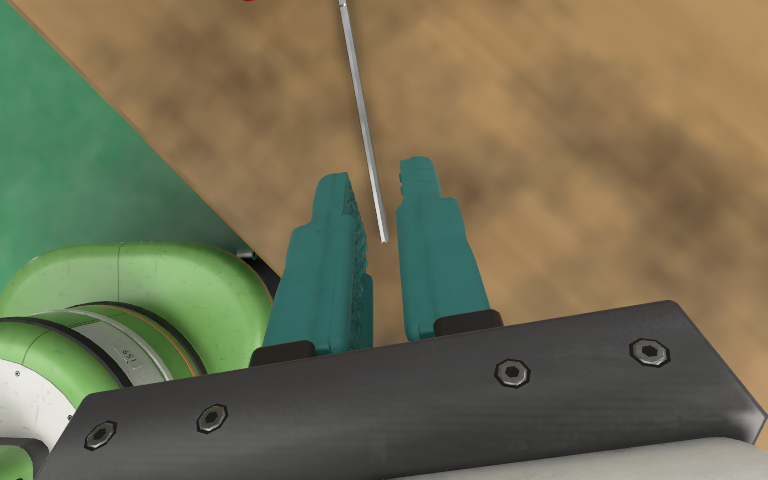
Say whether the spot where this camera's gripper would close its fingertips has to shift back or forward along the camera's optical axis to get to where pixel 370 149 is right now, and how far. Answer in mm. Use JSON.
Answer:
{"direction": "forward", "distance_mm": 30}

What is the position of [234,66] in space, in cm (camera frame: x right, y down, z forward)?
(-6.5, -7.6, 19.3)

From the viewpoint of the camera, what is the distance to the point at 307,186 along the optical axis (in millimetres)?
189

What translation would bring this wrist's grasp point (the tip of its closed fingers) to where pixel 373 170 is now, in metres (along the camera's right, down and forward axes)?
(-0.004, -0.015, 0.029)

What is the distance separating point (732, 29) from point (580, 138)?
7.0 cm

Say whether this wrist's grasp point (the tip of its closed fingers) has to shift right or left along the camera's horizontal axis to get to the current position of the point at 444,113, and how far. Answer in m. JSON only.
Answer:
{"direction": "right", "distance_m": 0.026}

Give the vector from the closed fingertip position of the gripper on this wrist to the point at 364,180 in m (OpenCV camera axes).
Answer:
(-0.008, -0.012, 0.034)

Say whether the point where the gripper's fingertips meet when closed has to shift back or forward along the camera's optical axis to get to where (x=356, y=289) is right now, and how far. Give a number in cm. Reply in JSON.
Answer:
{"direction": "back", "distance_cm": 3.0}

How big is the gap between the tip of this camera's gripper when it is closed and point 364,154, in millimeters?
41

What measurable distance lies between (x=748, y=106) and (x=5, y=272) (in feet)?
4.75

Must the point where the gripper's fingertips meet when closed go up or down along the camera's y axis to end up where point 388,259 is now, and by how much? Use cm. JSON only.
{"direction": "down", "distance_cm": 2.2}

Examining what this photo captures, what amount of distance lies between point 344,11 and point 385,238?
0.314 ft

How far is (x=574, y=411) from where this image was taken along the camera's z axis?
5.4 cm

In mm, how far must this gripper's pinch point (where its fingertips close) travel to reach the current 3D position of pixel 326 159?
47

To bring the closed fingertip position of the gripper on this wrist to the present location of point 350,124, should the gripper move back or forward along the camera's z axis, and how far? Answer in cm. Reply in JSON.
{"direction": "forward", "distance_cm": 3.4}

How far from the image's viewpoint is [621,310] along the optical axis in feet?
0.21

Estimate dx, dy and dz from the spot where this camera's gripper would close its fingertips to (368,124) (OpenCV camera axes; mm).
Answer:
(-6, -34, 31)

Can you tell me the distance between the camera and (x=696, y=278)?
17.2cm

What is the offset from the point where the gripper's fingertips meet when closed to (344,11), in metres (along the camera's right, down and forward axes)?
(-0.016, -0.081, 0.031)

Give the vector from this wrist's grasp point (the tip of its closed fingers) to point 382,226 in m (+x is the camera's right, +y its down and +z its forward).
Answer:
(0.000, 0.008, 0.029)
